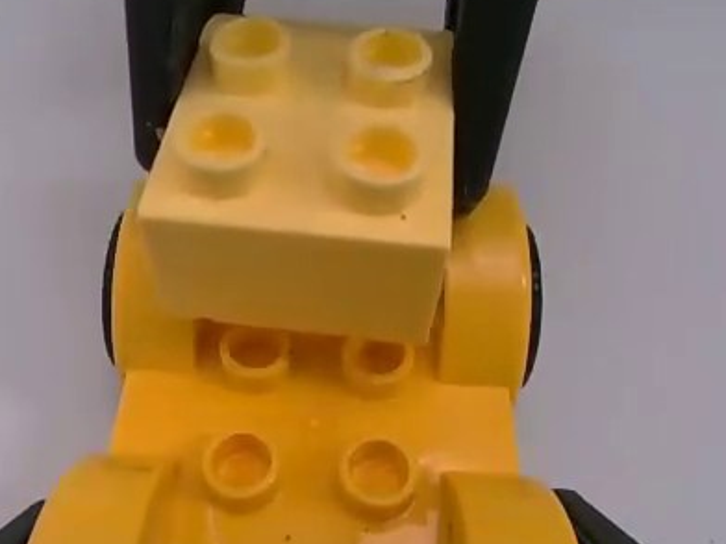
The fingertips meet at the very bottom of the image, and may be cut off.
1. From fingertips to the yellow block seen at (295, 208), what's the distance? In cm, please.
4.5
